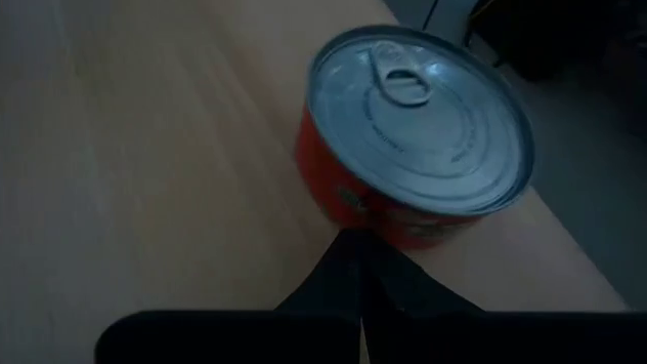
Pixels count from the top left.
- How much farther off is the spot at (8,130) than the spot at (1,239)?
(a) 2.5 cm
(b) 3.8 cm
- (a) 2.5 cm
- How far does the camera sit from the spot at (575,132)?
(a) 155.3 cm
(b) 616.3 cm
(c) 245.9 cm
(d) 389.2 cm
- (a) 155.3 cm
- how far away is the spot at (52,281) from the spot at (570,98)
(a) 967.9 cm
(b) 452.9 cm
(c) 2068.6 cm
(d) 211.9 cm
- (d) 211.9 cm
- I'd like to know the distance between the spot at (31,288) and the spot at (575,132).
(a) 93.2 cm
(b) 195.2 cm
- (b) 195.2 cm
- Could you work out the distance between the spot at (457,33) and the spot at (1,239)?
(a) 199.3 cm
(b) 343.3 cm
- (a) 199.3 cm
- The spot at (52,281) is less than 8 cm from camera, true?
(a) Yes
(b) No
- (b) No
